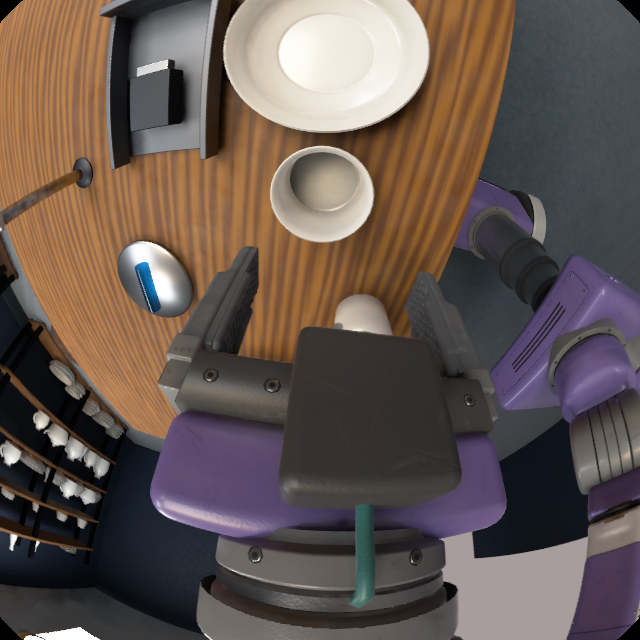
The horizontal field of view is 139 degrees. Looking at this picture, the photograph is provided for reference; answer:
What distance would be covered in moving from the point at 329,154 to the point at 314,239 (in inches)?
4.82

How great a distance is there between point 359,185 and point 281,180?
0.110 meters

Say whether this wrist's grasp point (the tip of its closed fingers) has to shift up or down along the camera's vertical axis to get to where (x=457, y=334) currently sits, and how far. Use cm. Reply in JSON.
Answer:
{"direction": "down", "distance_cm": 3.2}

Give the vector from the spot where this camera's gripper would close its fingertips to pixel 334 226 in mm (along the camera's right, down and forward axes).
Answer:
(7, -85, 143)

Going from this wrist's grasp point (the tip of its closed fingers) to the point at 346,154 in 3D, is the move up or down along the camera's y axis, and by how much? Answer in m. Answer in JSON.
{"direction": "up", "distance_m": 0.134}

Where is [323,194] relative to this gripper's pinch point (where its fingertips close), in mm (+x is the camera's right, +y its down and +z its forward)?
(-6, -144, 173)

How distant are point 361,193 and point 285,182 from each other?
0.304 ft

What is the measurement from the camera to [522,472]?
3142 millimetres

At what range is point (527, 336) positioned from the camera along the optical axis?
0.352 meters

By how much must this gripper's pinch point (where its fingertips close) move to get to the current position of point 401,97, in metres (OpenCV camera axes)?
(0.078, -0.215, 0.048)

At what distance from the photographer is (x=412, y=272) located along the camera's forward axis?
408 millimetres

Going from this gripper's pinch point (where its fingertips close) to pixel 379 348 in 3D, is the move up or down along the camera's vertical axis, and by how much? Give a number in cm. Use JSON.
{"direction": "down", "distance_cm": 3.2}

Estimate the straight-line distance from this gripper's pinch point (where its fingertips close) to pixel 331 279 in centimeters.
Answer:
27.5

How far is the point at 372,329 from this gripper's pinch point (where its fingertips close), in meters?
0.237

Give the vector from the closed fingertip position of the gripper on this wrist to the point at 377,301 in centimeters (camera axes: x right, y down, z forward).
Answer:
(8.6, -0.5, 27.8)

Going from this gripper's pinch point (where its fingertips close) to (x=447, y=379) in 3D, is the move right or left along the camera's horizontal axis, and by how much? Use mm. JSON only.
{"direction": "right", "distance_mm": 31}

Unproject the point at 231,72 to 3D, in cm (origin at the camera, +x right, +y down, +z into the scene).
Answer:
(-9.6, -26.8, 18.3)

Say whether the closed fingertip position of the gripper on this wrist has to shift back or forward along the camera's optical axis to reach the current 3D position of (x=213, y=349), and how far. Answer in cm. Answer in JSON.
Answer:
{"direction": "back", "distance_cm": 6.4}

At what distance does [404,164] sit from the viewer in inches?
11.57

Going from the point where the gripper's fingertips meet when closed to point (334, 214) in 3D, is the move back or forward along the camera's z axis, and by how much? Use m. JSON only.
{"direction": "forward", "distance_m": 0.174}
